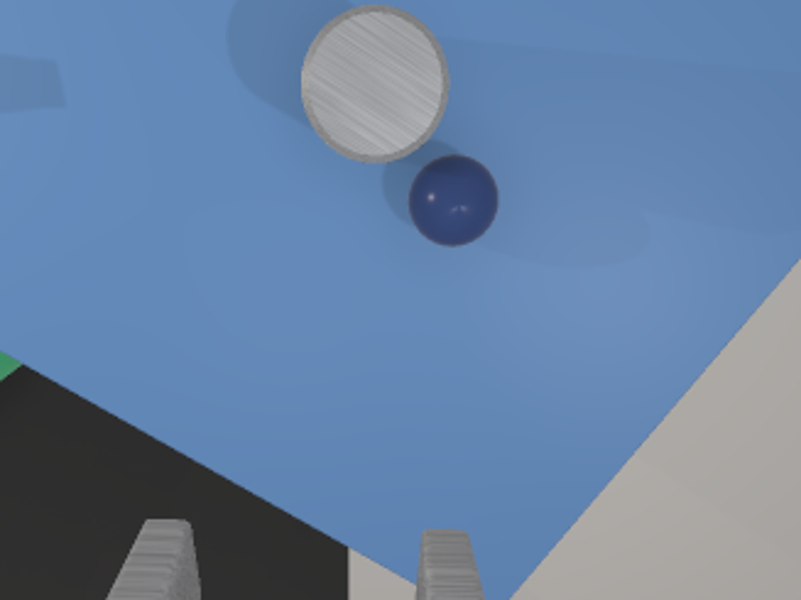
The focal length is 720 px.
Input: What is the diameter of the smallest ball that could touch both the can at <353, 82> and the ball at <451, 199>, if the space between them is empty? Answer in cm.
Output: 1.7 cm.
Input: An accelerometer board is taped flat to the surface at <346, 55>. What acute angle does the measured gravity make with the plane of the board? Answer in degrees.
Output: 90°.
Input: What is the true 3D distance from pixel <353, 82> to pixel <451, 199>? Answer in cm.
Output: 10.1 cm.
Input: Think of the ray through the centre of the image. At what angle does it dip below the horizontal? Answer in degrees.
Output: 76°.
